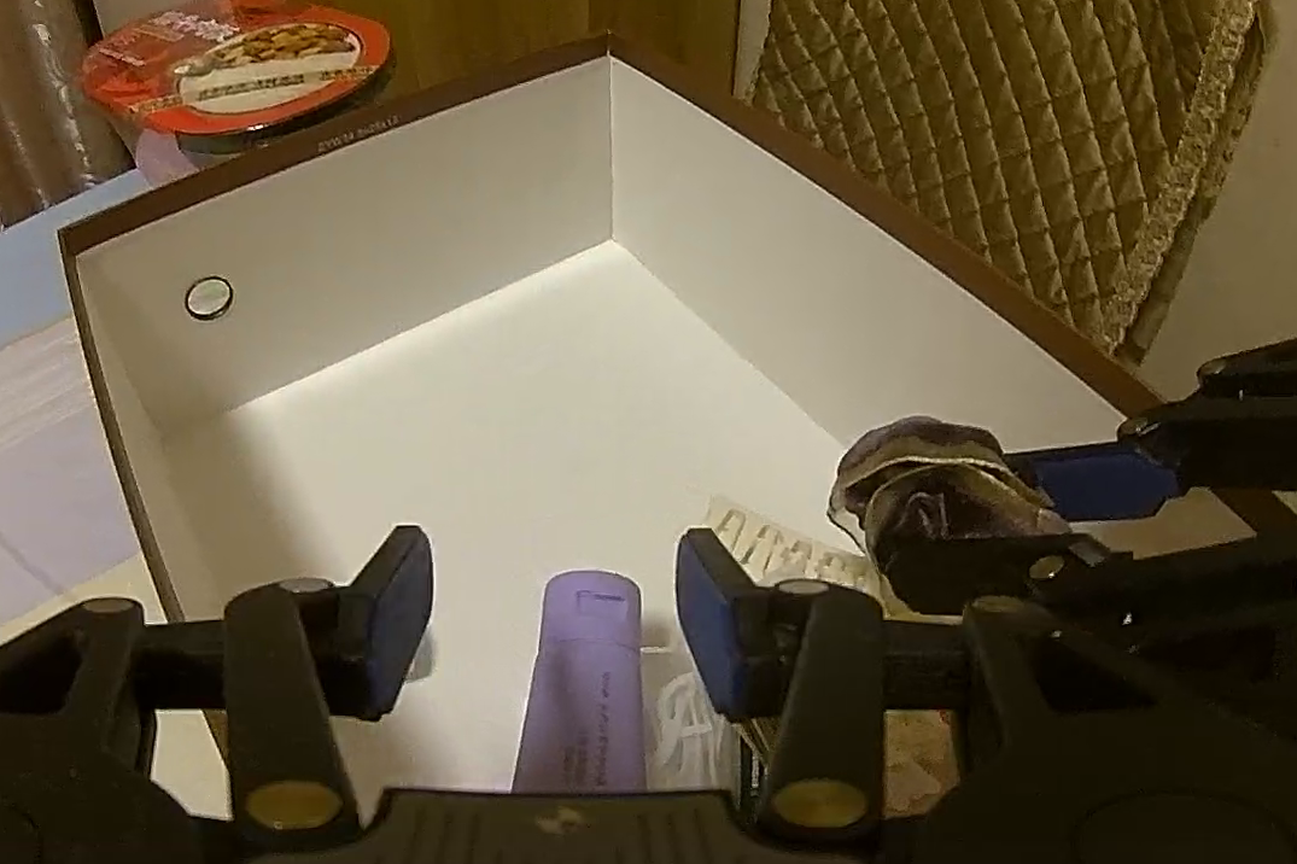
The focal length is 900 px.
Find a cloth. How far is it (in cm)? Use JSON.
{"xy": [1015, 18], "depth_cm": 54.9}
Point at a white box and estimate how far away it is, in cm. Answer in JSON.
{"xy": [560, 302], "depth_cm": 41.2}
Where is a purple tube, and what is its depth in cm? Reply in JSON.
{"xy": [586, 688], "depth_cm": 22.2}
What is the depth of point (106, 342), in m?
0.289
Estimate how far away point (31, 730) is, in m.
0.063
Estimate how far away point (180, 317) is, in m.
0.327
